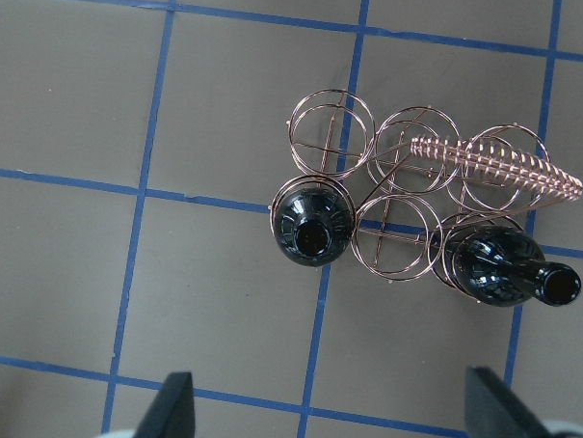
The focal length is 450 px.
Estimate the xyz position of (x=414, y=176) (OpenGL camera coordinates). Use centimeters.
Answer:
(15.3, 5.3, -55.5)

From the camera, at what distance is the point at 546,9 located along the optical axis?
54.8 cm

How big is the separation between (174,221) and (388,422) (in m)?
0.36

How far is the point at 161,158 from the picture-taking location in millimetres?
568

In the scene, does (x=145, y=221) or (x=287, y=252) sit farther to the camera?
(x=145, y=221)

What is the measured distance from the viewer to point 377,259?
551mm

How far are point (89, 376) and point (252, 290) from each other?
0.774ft

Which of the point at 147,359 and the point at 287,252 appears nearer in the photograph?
the point at 287,252

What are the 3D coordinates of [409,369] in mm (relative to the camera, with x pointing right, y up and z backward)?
(145, -185, -553)

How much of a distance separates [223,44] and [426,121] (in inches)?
10.73

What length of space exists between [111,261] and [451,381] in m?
0.45

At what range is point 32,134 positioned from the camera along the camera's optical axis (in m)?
0.57

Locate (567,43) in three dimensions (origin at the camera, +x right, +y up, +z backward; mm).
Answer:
(340, 216, -547)

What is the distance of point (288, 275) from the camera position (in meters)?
0.56

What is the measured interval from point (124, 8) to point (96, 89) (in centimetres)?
11.0

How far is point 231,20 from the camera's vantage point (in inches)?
22.22

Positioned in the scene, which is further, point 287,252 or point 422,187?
point 422,187

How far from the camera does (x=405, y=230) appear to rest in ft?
1.81

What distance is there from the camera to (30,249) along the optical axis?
0.57 m

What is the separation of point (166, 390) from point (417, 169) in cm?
47.7

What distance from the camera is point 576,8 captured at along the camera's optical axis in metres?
0.55
